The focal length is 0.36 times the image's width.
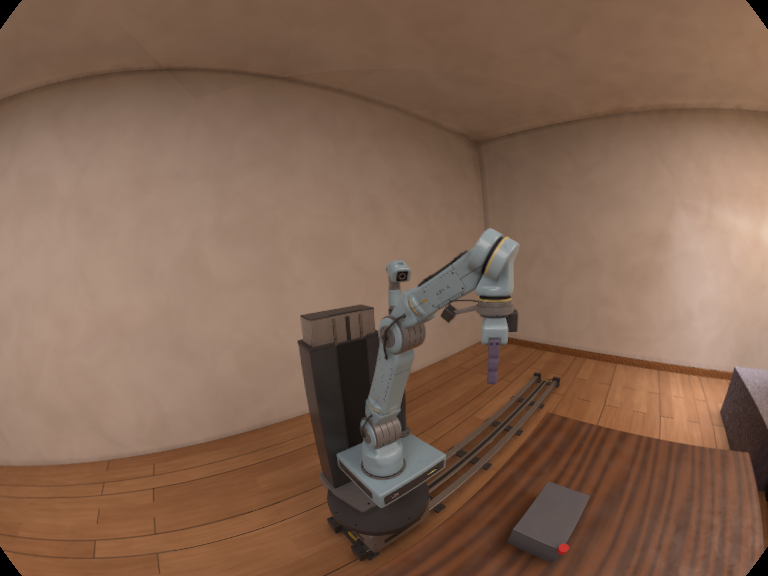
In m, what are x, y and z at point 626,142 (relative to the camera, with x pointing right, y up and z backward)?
(2.508, 1.505, -1.822)

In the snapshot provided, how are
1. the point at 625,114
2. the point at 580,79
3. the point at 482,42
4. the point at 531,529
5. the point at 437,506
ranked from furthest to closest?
the point at 625,114, the point at 580,79, the point at 482,42, the point at 437,506, the point at 531,529

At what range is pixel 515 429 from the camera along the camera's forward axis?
5.138 feet

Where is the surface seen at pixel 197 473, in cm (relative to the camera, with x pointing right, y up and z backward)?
(-115.6, -115.0, -118.4)

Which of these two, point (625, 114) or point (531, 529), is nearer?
point (531, 529)

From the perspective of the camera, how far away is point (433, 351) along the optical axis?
2.947 m

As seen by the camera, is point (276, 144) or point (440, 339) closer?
point (276, 144)

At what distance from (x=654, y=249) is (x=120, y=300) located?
437.0 centimetres

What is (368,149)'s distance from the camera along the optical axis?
224.3cm

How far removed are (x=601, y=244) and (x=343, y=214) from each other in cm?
262.4

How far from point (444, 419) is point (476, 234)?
2.310 metres

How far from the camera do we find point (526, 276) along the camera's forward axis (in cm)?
307.8

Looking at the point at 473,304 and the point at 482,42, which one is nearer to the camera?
the point at 482,42

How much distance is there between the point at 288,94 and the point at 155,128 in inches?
41.03

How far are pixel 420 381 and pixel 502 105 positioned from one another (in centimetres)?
287.4

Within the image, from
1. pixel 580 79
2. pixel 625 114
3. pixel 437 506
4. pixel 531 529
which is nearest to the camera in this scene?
pixel 531 529

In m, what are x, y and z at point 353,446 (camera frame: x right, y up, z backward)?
(-0.125, -0.648, -1.011)

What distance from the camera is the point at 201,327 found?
152.8 cm

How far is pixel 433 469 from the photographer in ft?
2.881

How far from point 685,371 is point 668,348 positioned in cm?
34.3

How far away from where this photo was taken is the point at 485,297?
0.462 metres

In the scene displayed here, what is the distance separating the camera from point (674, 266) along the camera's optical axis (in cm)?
165.6

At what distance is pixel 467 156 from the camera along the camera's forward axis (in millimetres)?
3166
